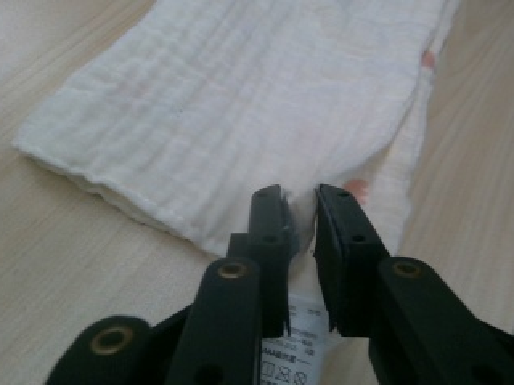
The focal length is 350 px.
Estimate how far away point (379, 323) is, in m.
0.068
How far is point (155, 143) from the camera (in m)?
0.137
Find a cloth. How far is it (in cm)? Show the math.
Location: (248, 95)
Edges: (21, 128), (424, 128)
Size in pixels = 424 - 21 = 403 px
Actual size: about 16.7 cm
Distance from the camera = focal length * actual size / size in pixels = 350 * 16.7 / 403 = 14.5 cm
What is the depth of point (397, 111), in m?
0.144
